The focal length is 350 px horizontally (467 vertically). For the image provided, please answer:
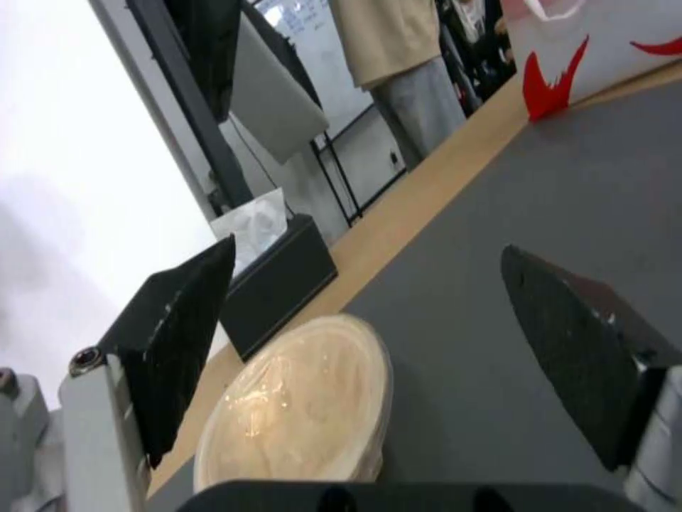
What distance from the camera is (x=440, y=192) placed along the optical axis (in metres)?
0.61

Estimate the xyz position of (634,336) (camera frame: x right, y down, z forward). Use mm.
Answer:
(66, 13, 76)

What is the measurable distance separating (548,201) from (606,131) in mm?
128

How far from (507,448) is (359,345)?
0.11 meters

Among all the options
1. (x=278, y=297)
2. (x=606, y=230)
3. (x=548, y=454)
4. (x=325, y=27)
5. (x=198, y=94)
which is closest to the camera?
(x=548, y=454)

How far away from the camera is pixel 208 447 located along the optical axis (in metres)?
0.28

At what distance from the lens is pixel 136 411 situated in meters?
0.08

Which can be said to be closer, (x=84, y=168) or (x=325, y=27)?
(x=84, y=168)

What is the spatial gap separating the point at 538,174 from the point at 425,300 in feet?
0.72

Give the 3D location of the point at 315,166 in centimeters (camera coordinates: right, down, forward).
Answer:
(-21.6, -57.5, 289.6)

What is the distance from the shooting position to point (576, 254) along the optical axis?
312mm

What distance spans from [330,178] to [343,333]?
8.626 feet

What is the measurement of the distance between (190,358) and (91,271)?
0.69m

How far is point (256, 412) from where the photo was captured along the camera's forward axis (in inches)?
12.77

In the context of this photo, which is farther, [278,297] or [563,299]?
[278,297]

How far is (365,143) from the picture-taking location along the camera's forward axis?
291.5 centimetres

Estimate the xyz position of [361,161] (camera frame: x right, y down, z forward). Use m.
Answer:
(0.174, -0.612, 2.923)

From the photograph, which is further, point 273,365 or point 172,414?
point 273,365

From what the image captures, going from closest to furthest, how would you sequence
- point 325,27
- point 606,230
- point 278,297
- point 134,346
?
point 134,346 < point 606,230 < point 278,297 < point 325,27

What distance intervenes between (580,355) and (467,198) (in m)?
0.47

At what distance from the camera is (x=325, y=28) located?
8.771ft

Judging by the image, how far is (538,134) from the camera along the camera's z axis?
0.55 meters

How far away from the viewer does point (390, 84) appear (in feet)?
4.09
